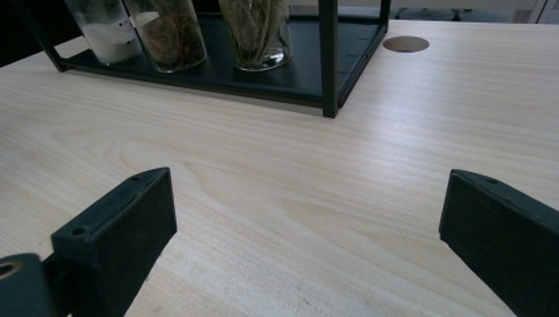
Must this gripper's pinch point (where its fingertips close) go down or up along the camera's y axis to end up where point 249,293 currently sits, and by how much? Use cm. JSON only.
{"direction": "down", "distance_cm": 5.6}

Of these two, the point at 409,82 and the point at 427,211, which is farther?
the point at 409,82

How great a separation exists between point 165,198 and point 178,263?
8.5cm

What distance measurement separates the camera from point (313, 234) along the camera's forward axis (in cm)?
15.7

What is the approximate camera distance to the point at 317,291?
13.4cm

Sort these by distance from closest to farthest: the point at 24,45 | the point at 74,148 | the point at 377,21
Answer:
1. the point at 74,148
2. the point at 377,21
3. the point at 24,45

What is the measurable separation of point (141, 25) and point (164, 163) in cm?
17.0

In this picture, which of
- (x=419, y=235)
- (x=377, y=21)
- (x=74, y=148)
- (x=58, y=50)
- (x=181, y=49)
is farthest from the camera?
(x=58, y=50)

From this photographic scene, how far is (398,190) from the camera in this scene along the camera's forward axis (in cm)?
17.2

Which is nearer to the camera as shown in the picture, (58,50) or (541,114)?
(541,114)

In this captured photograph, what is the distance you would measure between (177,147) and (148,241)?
0.17m

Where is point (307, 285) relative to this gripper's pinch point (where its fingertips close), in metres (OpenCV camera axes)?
(0.005, 0.052, 0.025)

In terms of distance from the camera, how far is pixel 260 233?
162mm

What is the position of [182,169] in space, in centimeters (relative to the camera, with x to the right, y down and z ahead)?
(-7.0, 0.7, 20.8)

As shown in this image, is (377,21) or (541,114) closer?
(541,114)

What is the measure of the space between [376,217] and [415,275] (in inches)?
1.40

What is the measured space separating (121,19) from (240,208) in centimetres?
30.7

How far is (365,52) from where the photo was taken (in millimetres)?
300

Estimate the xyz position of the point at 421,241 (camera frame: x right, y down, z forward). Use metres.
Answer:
(0.074, 0.042, 0.147)

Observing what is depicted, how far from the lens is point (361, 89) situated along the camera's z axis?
0.26m

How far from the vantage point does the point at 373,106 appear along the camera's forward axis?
24.2 centimetres

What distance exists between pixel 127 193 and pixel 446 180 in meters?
0.17

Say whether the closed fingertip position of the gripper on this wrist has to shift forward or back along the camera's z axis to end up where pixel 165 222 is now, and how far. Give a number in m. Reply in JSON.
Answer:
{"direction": "back", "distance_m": 0.028}

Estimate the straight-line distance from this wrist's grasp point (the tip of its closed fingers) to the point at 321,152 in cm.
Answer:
9.7

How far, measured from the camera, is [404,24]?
376 millimetres

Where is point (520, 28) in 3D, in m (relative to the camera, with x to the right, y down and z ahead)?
(0.278, -0.151, 0.327)

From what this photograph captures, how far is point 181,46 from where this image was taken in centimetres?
31.0
